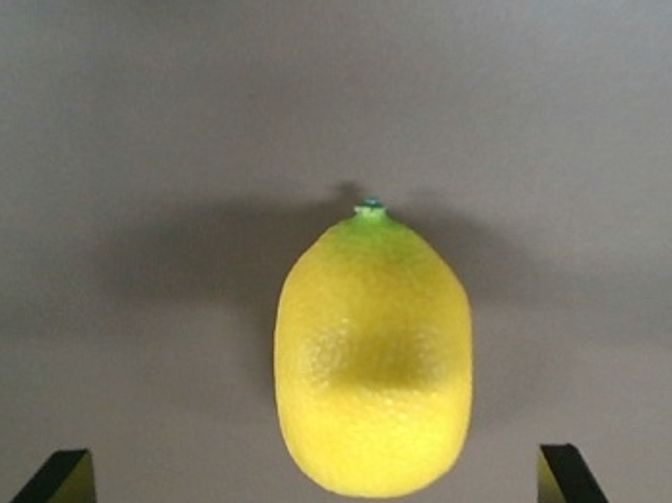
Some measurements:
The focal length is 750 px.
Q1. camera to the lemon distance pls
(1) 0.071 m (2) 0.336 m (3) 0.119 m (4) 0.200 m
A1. 4

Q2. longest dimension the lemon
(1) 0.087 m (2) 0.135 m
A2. 1

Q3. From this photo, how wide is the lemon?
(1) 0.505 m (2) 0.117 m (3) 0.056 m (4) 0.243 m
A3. 3

